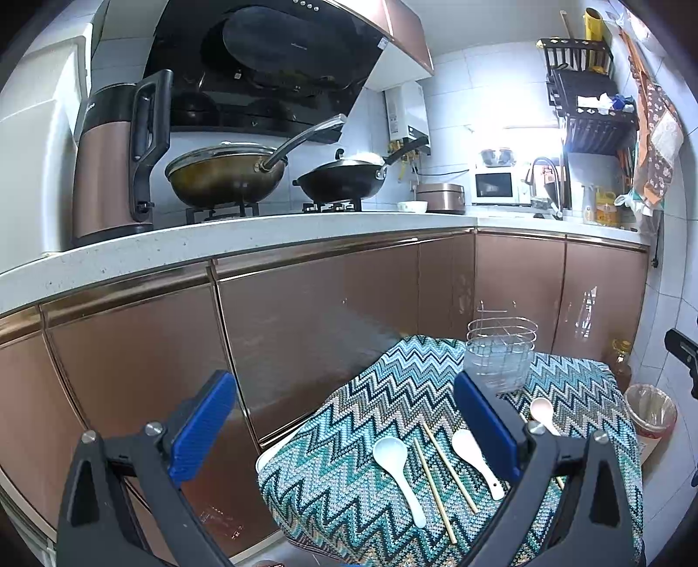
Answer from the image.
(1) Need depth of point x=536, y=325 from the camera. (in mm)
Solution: 1016 mm
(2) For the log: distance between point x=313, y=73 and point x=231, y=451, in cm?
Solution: 110.8 cm
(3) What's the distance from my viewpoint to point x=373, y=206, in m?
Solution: 1.449 m
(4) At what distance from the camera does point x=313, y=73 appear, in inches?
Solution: 28.0 in
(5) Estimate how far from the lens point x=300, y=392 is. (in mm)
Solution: 470 mm
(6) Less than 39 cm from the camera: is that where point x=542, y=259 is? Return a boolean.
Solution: false
